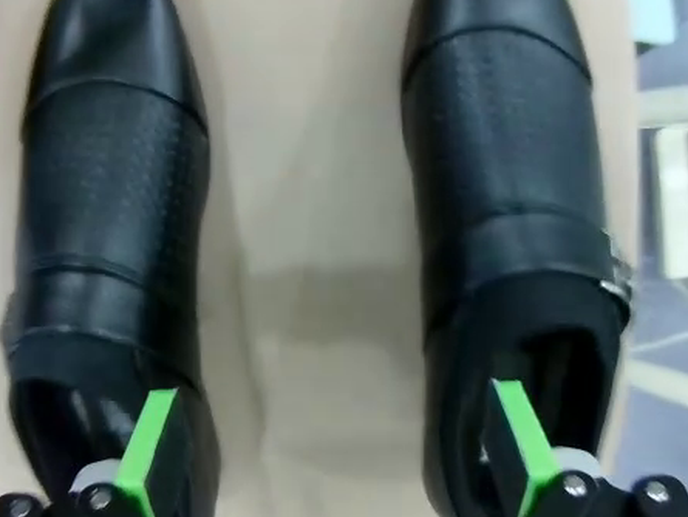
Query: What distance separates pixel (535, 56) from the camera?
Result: ~19.7 cm
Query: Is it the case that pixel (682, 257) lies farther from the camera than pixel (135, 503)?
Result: yes
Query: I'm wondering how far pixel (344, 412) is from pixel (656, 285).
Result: ~117.4 cm
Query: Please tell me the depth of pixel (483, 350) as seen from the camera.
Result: ~16.4 cm
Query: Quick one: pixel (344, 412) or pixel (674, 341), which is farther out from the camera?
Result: pixel (674, 341)
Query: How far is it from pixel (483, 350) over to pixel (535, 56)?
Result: ~11.4 cm
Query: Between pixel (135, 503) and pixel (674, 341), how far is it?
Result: ~142.4 cm
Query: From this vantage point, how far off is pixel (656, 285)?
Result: ~118.6 cm
